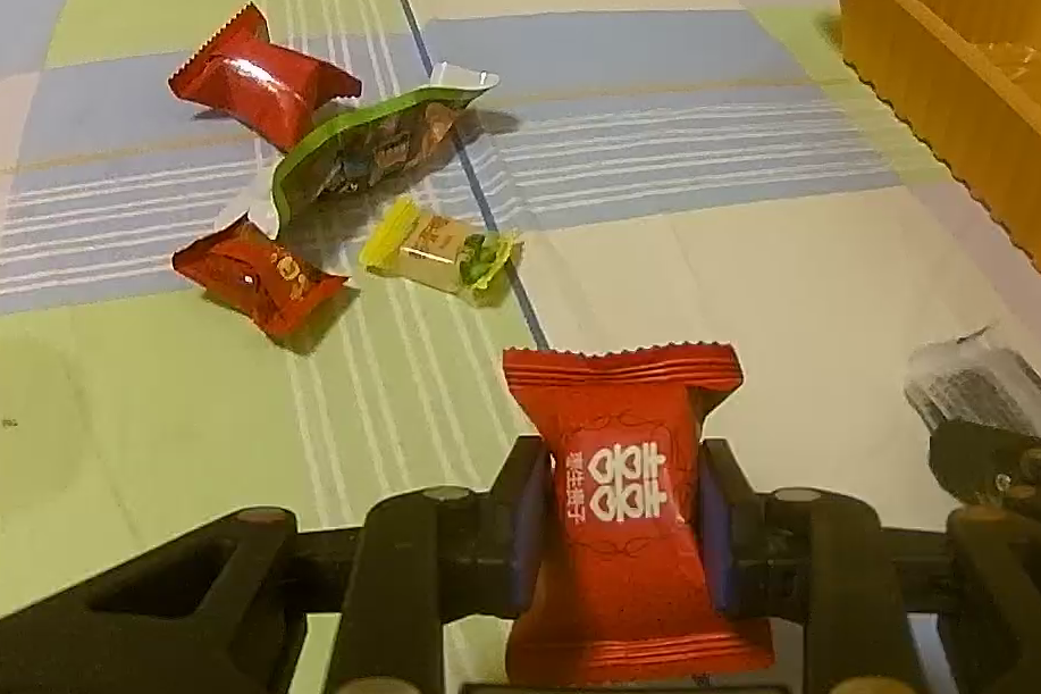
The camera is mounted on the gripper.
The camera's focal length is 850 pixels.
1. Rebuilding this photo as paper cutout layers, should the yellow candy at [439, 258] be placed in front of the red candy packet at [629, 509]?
no
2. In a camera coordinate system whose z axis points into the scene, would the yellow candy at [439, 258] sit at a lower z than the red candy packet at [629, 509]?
no
